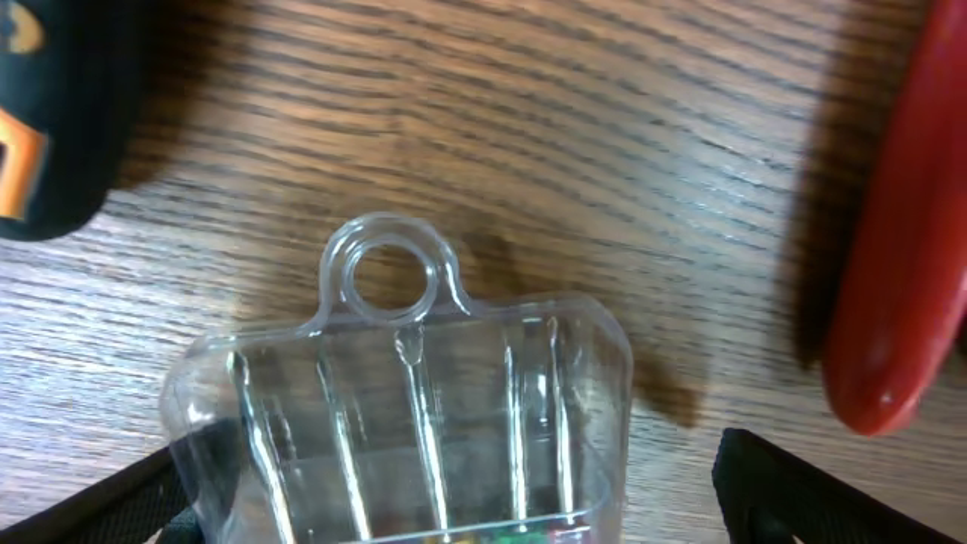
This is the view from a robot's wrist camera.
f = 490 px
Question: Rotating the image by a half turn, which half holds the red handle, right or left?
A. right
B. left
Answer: B

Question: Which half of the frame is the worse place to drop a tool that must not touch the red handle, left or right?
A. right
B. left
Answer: A

